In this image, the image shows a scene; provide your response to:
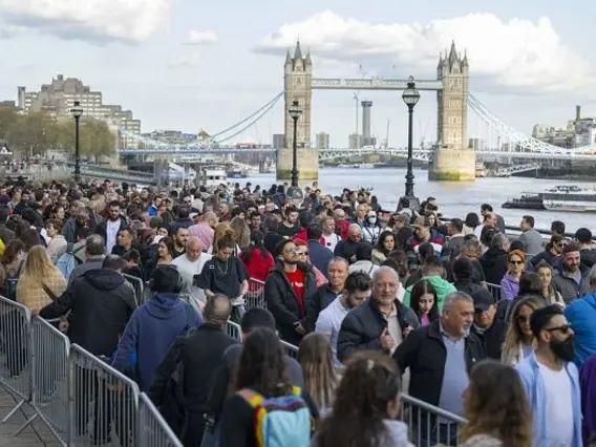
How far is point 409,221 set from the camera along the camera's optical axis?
1768cm

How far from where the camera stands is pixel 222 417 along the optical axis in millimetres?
4950

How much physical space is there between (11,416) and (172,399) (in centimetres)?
330

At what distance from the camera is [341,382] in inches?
173

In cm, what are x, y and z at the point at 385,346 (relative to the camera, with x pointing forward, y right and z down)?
(730, 53, 74)

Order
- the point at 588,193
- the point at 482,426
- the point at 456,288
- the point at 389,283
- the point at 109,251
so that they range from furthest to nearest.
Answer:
1. the point at 588,193
2. the point at 109,251
3. the point at 456,288
4. the point at 389,283
5. the point at 482,426

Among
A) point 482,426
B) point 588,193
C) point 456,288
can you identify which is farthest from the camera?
point 588,193

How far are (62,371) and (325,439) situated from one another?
4243mm

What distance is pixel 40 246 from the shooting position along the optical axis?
968cm

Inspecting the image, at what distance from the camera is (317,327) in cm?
791

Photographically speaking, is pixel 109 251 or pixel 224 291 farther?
pixel 109 251

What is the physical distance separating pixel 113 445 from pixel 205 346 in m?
1.17

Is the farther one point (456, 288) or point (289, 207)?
point (289, 207)

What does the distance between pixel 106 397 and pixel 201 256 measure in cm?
388

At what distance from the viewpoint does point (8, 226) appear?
1371cm

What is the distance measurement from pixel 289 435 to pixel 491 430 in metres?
0.87

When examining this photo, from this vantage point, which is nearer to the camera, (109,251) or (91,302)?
(91,302)

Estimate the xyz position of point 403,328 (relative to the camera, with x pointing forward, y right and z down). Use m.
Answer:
(7.53, 0.66, 0.66)

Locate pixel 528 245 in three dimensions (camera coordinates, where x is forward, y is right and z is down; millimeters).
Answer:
(14881, 2834, 265)

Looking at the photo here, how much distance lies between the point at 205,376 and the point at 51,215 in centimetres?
1106

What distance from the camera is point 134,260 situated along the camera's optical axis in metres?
11.6

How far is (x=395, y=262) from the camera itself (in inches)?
401

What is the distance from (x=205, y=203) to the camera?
2212 centimetres
